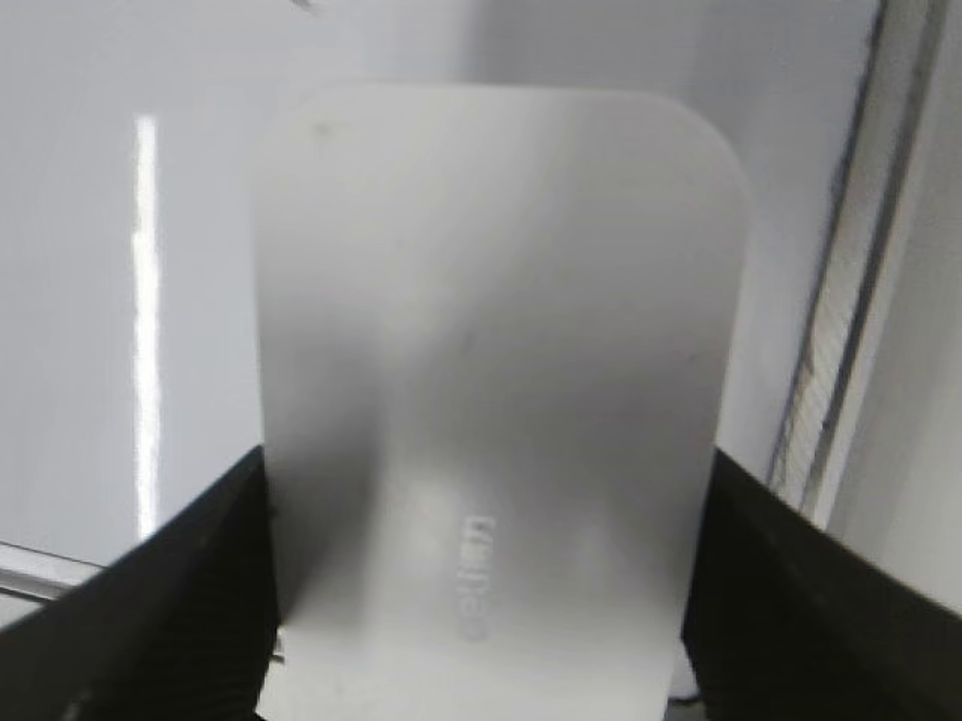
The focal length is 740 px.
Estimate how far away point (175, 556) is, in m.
0.083
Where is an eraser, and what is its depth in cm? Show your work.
Location: (498, 376)
Edges: (263, 403), (719, 403)
Span in the image = 719 − 263 = 456 px
Actual span ≈ 6.0 cm
Distance = focal length × actual span ÷ span in the image = 740 × 6.0 ÷ 456 = 9.7 cm
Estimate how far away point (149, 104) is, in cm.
21.1
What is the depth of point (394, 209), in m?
0.088
